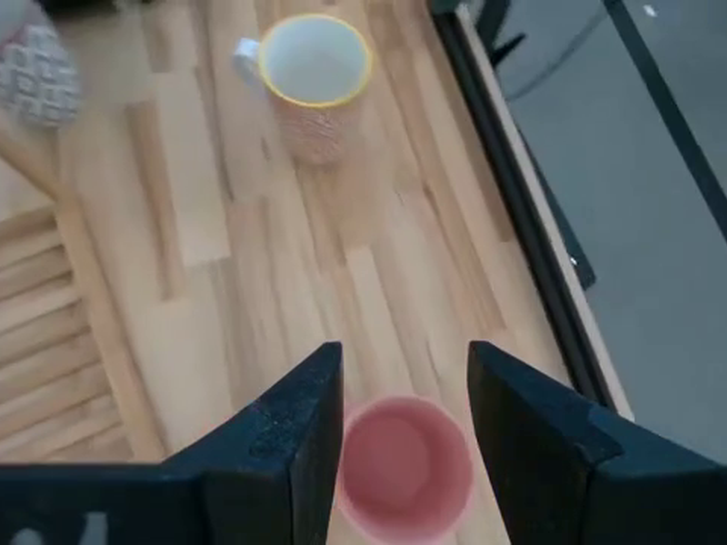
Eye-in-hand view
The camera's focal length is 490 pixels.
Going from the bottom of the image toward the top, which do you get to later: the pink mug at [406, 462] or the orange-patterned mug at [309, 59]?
the orange-patterned mug
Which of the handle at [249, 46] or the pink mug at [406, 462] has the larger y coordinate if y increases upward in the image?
the handle
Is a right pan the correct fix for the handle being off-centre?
no
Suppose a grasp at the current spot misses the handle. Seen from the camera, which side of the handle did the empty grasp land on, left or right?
right
